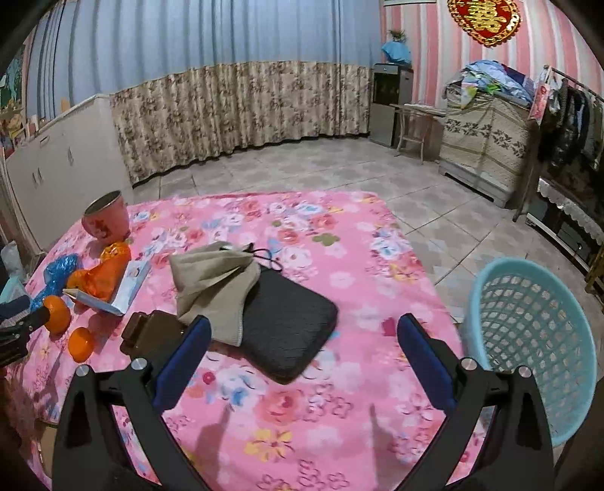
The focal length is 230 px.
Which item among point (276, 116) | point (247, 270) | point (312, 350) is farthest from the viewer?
point (276, 116)

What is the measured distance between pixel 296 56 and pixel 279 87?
402mm

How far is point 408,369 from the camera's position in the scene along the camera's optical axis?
0.15 meters

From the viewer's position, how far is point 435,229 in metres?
1.12

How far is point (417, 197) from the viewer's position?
1.40 meters

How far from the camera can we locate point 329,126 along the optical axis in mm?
2449

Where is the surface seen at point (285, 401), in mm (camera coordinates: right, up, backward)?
(-13, -110, -141)

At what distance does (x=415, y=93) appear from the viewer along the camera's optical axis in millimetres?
2020

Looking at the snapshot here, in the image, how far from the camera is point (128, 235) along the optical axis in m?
0.30

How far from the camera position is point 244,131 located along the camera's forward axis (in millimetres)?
2074

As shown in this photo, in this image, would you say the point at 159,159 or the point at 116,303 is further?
the point at 159,159

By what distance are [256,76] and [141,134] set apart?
121.1 centimetres

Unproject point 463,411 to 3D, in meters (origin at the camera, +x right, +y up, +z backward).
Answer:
(0.045, -0.046, -0.042)

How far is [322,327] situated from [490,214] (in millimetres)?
1766

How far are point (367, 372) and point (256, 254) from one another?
174 millimetres

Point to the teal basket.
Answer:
(529, 340)

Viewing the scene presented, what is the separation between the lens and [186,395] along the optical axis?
0.453ft

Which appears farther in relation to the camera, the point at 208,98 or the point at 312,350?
the point at 208,98
